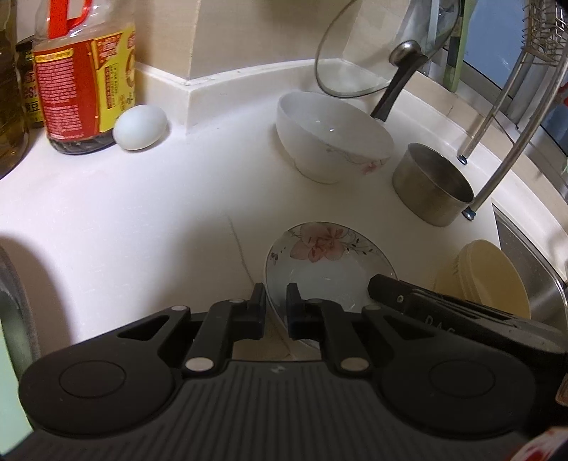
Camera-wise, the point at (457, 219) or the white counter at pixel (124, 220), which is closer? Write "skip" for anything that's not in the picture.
The white counter at pixel (124, 220).
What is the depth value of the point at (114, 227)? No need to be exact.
178mm.
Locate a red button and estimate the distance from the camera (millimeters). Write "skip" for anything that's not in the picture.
skip
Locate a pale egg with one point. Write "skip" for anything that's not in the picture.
(140, 128)
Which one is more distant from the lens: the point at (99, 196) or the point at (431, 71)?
The point at (431, 71).
